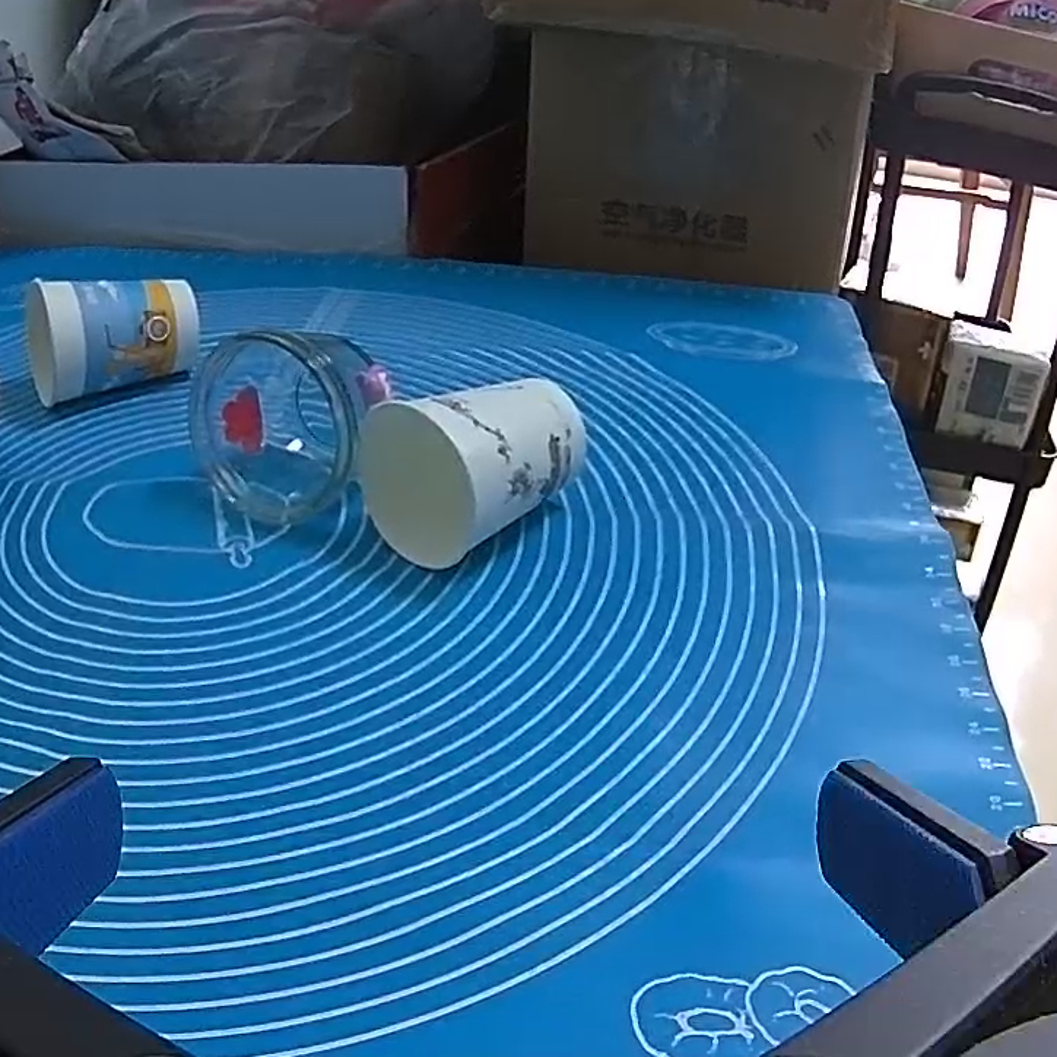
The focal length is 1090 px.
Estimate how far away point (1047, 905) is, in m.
0.077
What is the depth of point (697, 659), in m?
0.404
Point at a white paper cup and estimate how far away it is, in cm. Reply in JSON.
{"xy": [454, 470], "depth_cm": 41.6}
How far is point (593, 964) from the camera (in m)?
0.288
